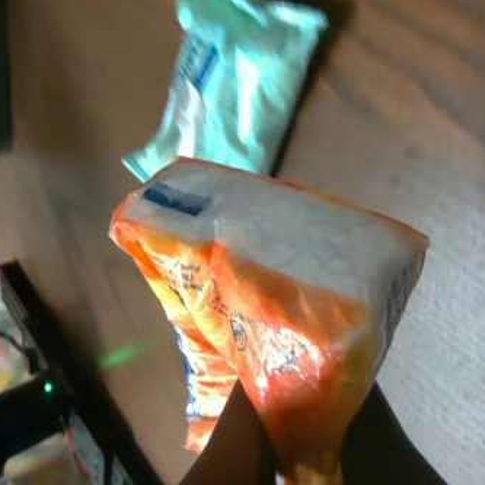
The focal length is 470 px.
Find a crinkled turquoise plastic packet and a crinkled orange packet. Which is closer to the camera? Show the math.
Crinkled turquoise plastic packet: at (252, 35), depth ~ 17.6 cm
Crinkled orange packet: at (281, 268), depth ~ 7.3 cm
Depths: 7.3 < 17.6
Answer: crinkled orange packet
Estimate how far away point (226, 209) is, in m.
0.085
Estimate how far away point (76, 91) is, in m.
0.353
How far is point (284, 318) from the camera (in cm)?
7.0
